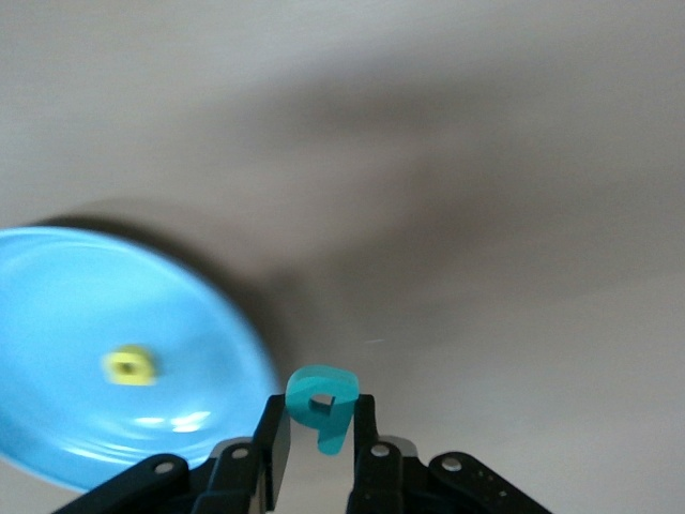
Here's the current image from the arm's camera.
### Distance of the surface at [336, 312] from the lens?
0.228 meters.

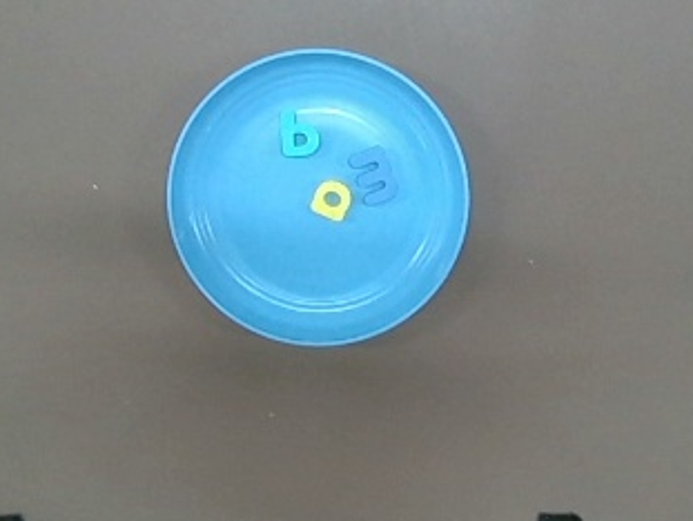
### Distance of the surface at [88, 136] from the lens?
0.578 meters.

